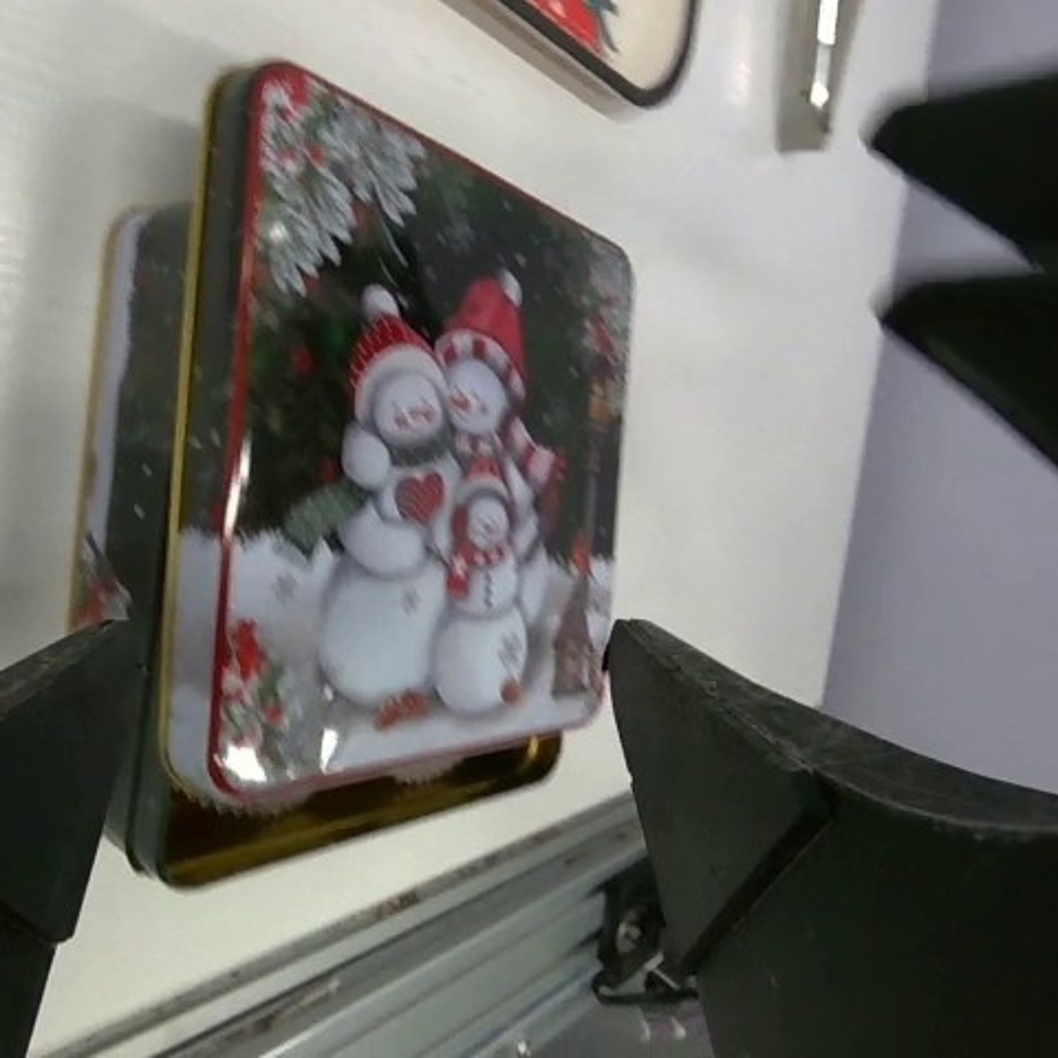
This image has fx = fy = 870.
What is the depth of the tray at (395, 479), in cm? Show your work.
Real size ≈ 16.6 cm
Opposite edges: (375, 775), (417, 135)
Size in the image = √((417 − 375)² + (775 − 135)²) = 641 px
Distance = focal length × real size / size in the image = 870 × 16.6 / 641 = 22.5 cm
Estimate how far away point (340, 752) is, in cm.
21.8
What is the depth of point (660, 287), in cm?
43.0
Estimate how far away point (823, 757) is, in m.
0.085
